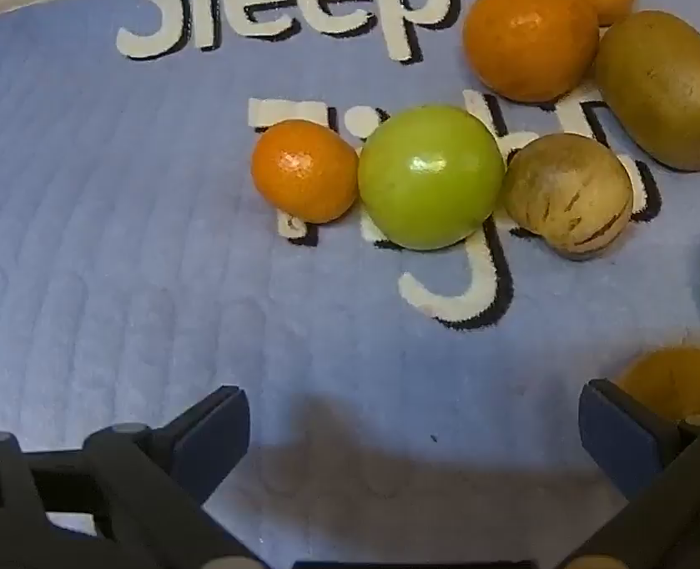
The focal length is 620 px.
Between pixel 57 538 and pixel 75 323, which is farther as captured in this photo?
pixel 75 323

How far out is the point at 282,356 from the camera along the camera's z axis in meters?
0.21

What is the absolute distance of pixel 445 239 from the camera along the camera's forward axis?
21.1 centimetres

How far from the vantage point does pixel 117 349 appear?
0.20 metres

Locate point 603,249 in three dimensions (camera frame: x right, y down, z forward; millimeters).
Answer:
(91, -12, 212)

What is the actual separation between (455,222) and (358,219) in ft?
0.14

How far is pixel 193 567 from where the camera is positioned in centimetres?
6.5

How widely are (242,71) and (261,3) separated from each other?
44mm

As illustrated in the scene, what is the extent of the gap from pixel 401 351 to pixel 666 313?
93 mm

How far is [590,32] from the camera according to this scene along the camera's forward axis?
0.22 meters

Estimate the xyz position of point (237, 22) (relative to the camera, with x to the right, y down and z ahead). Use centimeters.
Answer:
(-6.0, -13.2, 29.5)

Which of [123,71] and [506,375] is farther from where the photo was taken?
[123,71]

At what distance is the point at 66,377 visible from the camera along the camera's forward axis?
188mm

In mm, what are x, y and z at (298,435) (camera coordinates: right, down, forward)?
(-17, 49, 197)

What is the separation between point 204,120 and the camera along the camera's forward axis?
26.4 centimetres

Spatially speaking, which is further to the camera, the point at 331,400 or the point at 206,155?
the point at 206,155

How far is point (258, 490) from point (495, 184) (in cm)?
12.7

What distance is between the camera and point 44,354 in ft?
0.62

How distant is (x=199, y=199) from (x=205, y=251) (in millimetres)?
24

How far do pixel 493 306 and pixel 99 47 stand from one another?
0.25 metres

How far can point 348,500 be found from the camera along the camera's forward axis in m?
0.18

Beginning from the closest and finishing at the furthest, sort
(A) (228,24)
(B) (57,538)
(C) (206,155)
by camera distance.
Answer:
(B) (57,538), (C) (206,155), (A) (228,24)

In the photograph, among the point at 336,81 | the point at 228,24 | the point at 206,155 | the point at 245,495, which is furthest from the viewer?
the point at 228,24
